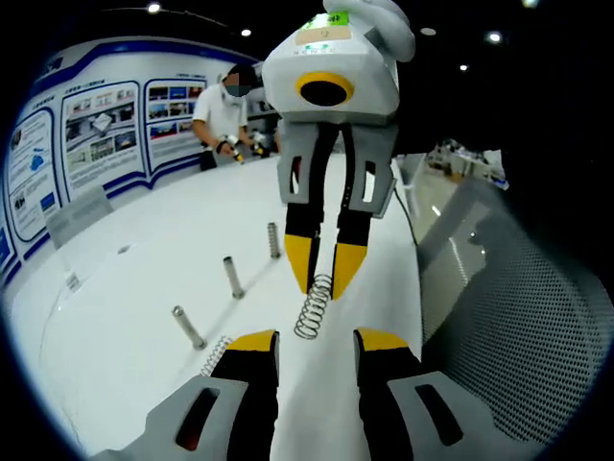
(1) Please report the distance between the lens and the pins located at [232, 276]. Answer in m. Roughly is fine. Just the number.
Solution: 0.22
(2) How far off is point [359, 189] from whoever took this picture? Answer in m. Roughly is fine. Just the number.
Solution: 0.13
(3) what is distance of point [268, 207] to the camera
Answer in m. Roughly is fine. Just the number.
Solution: 0.51
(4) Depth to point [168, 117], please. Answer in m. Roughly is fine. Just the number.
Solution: 1.61
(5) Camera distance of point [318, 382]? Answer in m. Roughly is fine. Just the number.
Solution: 0.15
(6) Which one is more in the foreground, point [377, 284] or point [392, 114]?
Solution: point [392, 114]
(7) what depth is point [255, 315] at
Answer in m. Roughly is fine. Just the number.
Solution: 0.22
